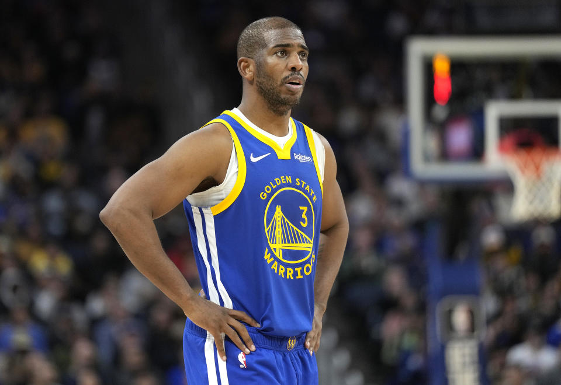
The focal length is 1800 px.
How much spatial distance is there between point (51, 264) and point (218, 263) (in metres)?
15.9

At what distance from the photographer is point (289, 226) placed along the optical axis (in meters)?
7.93

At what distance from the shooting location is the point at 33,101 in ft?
94.4

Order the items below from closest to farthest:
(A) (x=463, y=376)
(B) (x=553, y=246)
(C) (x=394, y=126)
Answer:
(A) (x=463, y=376), (B) (x=553, y=246), (C) (x=394, y=126)

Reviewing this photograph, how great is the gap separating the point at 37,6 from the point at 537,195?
1670cm

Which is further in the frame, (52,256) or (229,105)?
(229,105)

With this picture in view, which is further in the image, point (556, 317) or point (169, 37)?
point (169, 37)

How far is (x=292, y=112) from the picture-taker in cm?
3045

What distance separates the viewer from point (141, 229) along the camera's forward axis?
7.46m

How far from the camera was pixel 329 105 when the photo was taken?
3112 centimetres

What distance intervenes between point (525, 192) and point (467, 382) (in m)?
4.21

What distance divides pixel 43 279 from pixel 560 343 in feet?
21.4

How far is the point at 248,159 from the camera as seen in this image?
7.91 m

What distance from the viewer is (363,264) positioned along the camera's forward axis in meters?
25.0

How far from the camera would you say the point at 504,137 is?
61.5 feet

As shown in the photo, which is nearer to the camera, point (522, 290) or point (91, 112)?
point (522, 290)

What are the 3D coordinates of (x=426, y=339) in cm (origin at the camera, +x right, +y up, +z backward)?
(183, -184, -2261)

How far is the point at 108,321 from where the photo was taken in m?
22.0

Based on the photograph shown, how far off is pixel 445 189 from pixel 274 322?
13.6 metres

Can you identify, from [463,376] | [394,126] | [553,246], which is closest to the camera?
[463,376]

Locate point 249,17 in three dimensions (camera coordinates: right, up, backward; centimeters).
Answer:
(-60, 338, -3472)

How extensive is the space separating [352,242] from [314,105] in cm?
520

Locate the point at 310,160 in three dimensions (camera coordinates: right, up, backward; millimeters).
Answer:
(137, 150, -8359)
